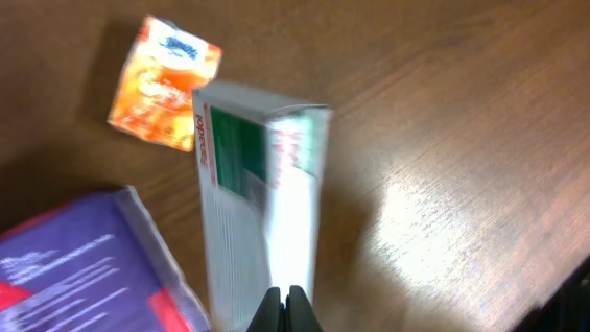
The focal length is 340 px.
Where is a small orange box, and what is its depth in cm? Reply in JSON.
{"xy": [163, 85], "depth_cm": 21.7}
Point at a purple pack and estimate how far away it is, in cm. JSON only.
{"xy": [57, 299], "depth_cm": 17.3}
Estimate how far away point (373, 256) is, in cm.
30.5
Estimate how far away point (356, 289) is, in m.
0.300
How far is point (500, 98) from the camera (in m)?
0.356
